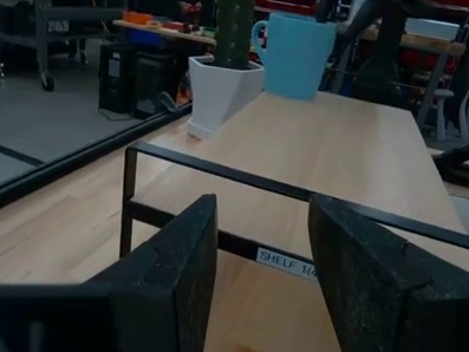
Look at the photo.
Is the blue mug leftwards compared to the claw? Reply YES or NO.
=> NO
How much distance separates the camera from the blue mug, in millimetres? Leave out the unit.
=> 467
on the wrist cam picture how far up or down is the blue mug from where the fingers aim
In millimetres, please.
=> up by 1
